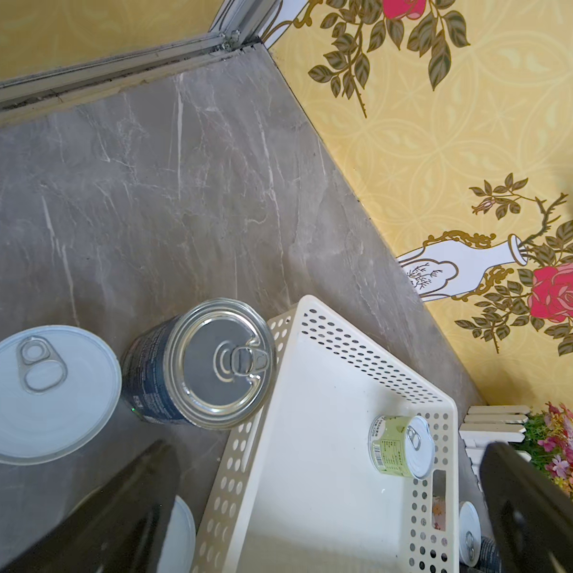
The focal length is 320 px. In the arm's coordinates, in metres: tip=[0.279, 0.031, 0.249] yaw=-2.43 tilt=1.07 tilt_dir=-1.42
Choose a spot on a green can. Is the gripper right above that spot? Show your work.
Green can: at (403, 446)
Going straight down, the gripper lands at: (111, 429)
Error right in the picture ≈ 0.331 m
Error up in the picture ≈ -0.030 m
Picture right, in the arm's axes = (cos(yaw), sin(yaw)) = (cos(-2.43), sin(-2.43)) = (-0.757, -0.653)
Picture up, in the arm's axes = (-sin(yaw), cos(yaw)) = (0.653, -0.757)
Move = error right · picture right + error up · picture up = 0.331 · (-0.757, -0.653) + (-0.030) · (0.653, -0.757) = (-0.270, -0.193) m
Target = tip + move = (0.279, 0.031) + (-0.270, -0.193) = (0.009, -0.162) m
Length of the move = √((-0.270)² + (-0.193)²) = 0.332 m
Lined up (within 0.02 m)? 0.332 ≥ 0.02, so no
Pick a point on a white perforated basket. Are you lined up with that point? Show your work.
White perforated basket: at (304, 508)
Going straight down, the gripper lands at: (111, 429)
Error right in the picture ≈ 0.208 m
Error up in the picture ≈ -0.085 m
Picture right, in the arm's axes = (cos(yaw), sin(yaw)) = (cos(-2.43), sin(-2.43)) = (-0.757, -0.653)
Picture up, in the arm's axes = (-sin(yaw), cos(yaw)) = (0.653, -0.757)
Move = error right · picture right + error up · picture up = 0.208 · (-0.757, -0.653) + (-0.085) · (0.653, -0.757) = (-0.213, -0.071) m
Target = tip + move = (0.279, 0.031) + (-0.213, -0.071) = (0.066, -0.040) m
Length of the move = √((-0.213)² + (-0.071)²) = 0.225 m
Lined up (within 0.02 m)? 0.225 ≥ 0.02, so no
